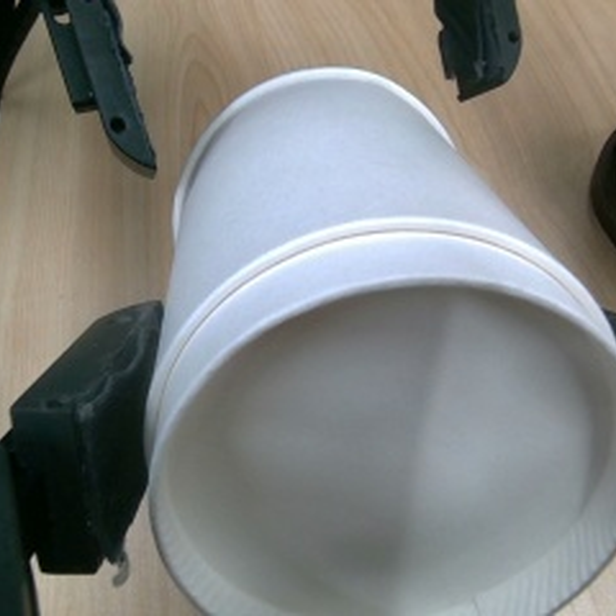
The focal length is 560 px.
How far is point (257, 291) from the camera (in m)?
0.064
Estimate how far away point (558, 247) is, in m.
0.236
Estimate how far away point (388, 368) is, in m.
0.070
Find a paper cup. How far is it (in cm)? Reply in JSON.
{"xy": [401, 424], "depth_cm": 7.3}
